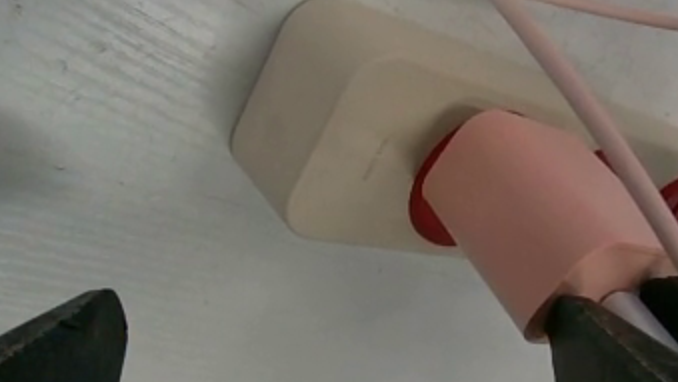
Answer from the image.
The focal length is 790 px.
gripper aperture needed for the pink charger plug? 46 mm
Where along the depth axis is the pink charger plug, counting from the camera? 153 mm
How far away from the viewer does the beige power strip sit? 154 mm
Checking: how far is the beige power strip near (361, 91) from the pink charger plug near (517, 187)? 36 mm
